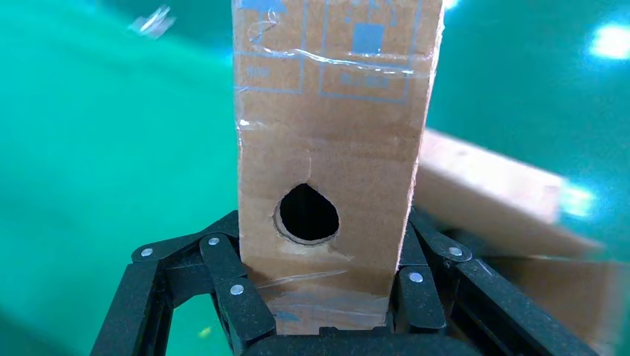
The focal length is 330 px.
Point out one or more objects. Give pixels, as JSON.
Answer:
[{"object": "box", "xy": [334, 126]}]

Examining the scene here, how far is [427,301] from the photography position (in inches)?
3.12

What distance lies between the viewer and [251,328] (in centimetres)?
6.8

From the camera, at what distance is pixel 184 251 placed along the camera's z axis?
0.10 metres

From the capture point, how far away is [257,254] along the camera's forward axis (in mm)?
93
